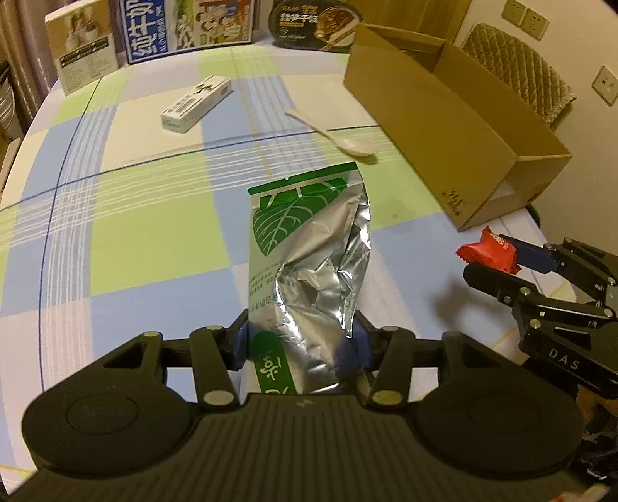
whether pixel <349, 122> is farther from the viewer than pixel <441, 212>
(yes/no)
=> Yes
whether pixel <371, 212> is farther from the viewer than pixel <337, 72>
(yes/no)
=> No
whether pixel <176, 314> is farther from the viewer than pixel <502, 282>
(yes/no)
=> Yes
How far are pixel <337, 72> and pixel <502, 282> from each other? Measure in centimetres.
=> 49.9 centimeters
